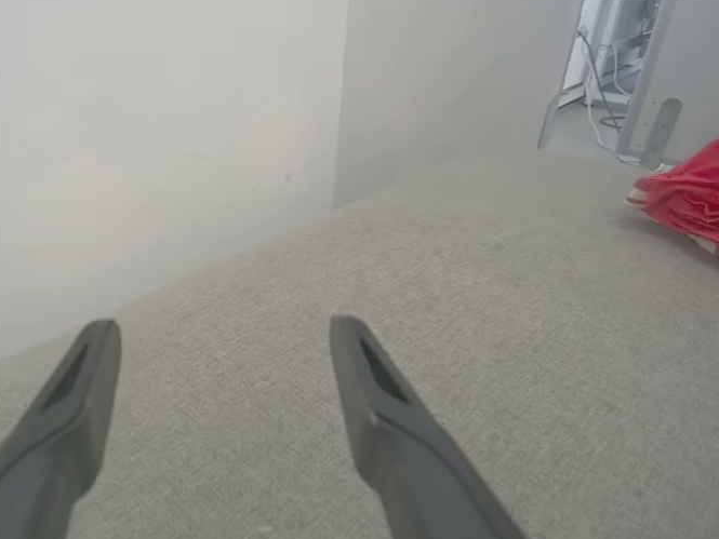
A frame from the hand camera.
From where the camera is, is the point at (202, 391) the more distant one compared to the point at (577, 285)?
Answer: no
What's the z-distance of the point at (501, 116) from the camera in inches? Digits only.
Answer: 47.2
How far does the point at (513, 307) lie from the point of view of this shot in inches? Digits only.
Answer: 13.4
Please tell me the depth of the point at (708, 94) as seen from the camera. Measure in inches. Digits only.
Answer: 53.9
